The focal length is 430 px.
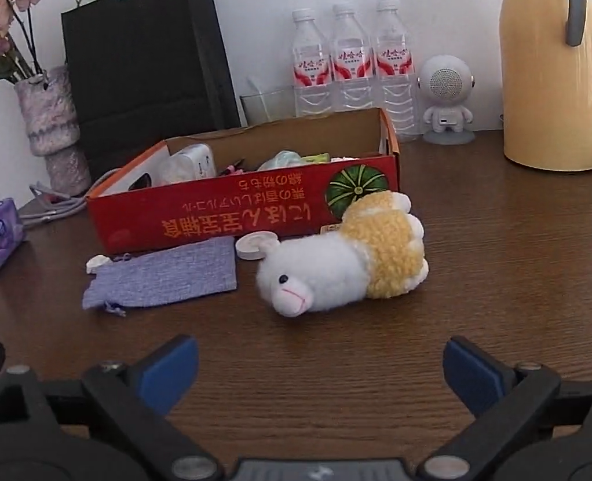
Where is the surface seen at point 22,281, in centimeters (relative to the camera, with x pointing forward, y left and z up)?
(45.0, 33.6, -4.9)

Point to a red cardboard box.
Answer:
(239, 205)

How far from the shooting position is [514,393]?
7.4cm

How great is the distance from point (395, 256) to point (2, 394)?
245 mm

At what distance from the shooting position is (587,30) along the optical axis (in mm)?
361

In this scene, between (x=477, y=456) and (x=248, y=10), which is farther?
(x=248, y=10)

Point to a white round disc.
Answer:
[255,243]

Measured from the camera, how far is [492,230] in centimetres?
36.5

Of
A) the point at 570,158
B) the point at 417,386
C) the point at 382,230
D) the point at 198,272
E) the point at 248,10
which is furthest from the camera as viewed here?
the point at 248,10

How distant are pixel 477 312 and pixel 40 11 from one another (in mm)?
916

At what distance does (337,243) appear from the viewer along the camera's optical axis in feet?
0.950

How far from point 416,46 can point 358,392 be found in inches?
22.63

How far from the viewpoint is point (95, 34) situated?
58.5cm

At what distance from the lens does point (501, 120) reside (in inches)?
25.39

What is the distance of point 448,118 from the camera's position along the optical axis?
61.0 cm

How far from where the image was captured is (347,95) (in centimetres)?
62.5

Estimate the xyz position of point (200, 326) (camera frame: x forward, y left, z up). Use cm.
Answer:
(31.7, 7.2, -6.5)

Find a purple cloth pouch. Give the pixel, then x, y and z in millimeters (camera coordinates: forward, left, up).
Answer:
[164, 276], at (378, 119, -32)

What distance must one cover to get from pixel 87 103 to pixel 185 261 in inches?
16.79

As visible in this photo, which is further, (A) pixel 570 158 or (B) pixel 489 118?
(B) pixel 489 118
